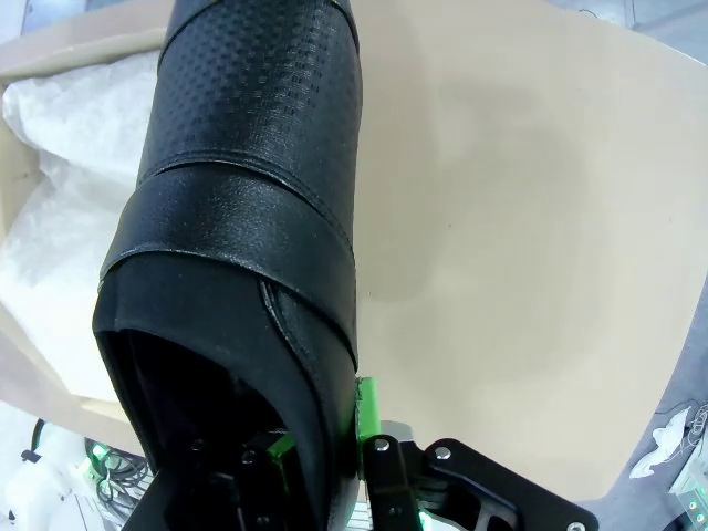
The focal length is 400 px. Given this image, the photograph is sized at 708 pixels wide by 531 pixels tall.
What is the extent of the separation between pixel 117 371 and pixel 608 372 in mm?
469

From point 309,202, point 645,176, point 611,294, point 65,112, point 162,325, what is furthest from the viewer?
point 611,294

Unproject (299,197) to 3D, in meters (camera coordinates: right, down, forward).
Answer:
(-0.013, -0.018, 0.094)

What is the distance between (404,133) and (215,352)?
0.30 m

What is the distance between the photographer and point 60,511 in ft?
1.83

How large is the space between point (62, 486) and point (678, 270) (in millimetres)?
1060

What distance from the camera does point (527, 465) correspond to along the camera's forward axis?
0.44 m

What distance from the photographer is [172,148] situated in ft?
0.31

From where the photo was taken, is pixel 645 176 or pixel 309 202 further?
pixel 645 176

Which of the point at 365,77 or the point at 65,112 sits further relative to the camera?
the point at 365,77

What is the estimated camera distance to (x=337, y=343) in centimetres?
9.8

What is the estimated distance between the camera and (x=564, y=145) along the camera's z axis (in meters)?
0.32

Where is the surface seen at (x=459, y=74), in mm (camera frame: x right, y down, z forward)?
(91, -171, 308)

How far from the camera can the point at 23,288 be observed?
0.939 ft

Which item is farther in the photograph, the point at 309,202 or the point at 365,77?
the point at 365,77

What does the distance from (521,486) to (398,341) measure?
0.31 m

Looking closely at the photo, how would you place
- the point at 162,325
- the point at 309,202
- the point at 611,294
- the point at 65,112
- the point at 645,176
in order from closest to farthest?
the point at 162,325 < the point at 309,202 < the point at 65,112 < the point at 645,176 < the point at 611,294

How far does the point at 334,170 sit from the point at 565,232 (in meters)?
0.31

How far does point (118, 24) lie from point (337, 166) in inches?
15.26

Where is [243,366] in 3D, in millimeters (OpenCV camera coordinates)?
(-22, 18, 77)

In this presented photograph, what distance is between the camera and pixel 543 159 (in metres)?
0.32

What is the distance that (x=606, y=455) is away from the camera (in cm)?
42.9

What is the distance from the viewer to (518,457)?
1.430 ft
